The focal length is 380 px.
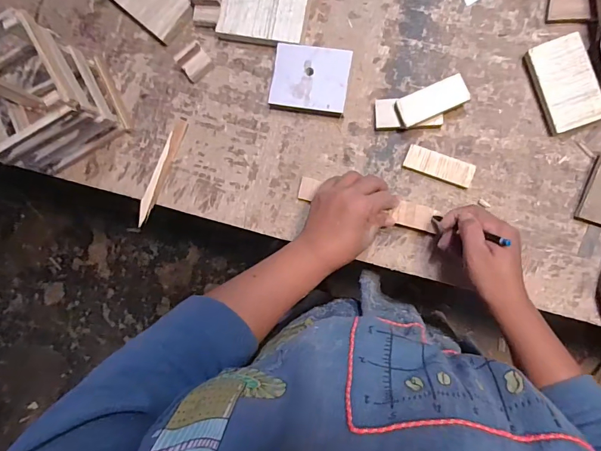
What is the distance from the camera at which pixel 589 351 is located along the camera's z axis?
1030 mm

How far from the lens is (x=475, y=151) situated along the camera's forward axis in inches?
18.27

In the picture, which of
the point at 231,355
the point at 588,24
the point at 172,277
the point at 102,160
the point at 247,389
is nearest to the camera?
the point at 247,389

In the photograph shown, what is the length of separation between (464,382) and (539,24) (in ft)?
1.464

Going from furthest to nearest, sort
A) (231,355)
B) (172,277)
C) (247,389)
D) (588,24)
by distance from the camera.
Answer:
1. (172,277)
2. (588,24)
3. (231,355)
4. (247,389)

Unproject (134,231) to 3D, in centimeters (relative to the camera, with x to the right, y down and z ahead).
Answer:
(-55.5, 2.1, 136.7)

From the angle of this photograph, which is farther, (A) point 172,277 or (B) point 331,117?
(A) point 172,277

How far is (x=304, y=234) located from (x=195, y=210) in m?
0.189

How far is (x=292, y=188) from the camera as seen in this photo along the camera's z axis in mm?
514

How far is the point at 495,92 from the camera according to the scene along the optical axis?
46.1cm

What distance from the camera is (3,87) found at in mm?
542

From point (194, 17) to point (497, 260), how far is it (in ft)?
1.619

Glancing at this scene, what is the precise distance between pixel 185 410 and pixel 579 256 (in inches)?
18.04

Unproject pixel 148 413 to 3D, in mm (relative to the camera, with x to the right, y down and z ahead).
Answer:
(-102, 129, 275)

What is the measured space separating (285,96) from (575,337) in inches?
43.17

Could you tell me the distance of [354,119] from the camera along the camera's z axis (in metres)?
0.499

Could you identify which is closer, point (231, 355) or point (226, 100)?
point (231, 355)

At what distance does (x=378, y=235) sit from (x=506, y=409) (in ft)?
0.863

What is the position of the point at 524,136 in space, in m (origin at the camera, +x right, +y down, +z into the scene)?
(0.279, -0.111, 0.452)

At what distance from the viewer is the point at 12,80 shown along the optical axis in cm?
58.6

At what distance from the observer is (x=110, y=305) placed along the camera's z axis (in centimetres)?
139.8

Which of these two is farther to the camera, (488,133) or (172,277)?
(172,277)

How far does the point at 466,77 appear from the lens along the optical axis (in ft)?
1.541
